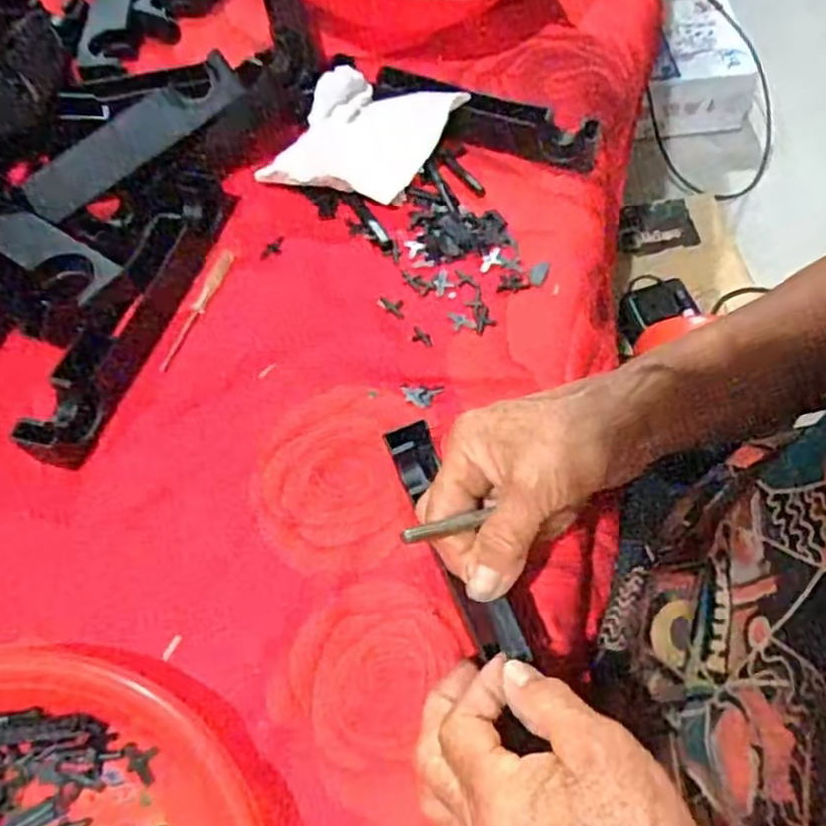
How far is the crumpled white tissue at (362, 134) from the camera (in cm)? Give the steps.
Edges: (256, 177), (468, 95)
Physical size ~ 15.0 cm
Size in pixels = sqrt((468 - 256)**2 + (177 - 95)**2) = 227 px
Focal length ~ 760 px
Depth = focal length * physical size / size in pixels = 760 * 15.0 / 227 = 50.2 cm
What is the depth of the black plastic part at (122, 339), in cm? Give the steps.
Edges: (207, 176), (40, 460)
Physical size ~ 19.1 cm
Size in pixels = sqrt((207 - 40)**2 + (460 - 176)**2) = 329 px
Depth = focal length * physical size / size in pixels = 760 * 19.1 / 329 = 44.1 cm
